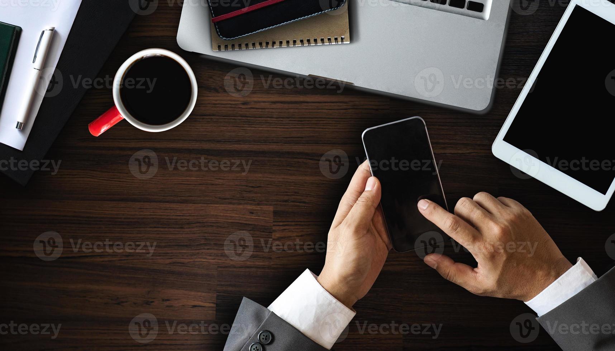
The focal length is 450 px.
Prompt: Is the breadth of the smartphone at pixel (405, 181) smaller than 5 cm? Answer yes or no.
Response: No

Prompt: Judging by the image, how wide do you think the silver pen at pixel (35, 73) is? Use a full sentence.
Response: Side to side, the width of the silver pen at pixel (35, 73) is about 1.0 cm.

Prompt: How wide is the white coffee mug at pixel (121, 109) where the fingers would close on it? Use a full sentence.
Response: The physical width of the white coffee mug at pixel (121, 109) comes out to 7.8 cm.

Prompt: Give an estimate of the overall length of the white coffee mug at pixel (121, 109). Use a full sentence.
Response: Judging from the image, the white coffee mug at pixel (121, 109) is about 12.0 cm long.

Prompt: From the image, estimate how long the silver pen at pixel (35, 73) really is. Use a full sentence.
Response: The longest measurement of the silver pen at pixel (35, 73) is around 11.0 cm.

